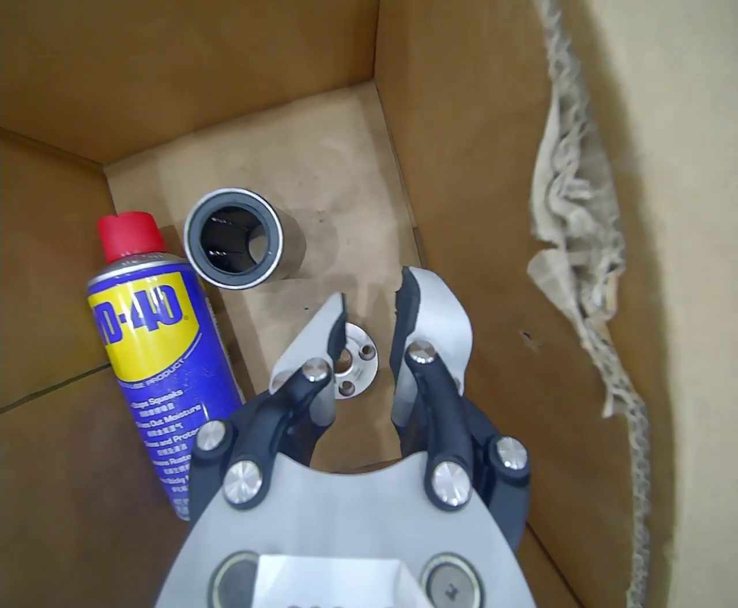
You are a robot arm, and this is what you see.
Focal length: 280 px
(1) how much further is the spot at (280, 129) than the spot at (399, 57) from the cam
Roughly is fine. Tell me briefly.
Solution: I'd say 67 mm.
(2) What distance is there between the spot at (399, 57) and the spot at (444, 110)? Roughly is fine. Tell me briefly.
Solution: Somewhere around 52 mm.
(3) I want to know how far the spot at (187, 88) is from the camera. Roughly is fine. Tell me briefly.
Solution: 155 mm or so.
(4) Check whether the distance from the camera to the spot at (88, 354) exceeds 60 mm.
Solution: yes
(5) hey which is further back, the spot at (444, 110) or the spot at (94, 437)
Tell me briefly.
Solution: The spot at (94, 437) is further.
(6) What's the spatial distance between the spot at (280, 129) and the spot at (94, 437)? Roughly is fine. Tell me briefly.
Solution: Estimated: 229 mm.
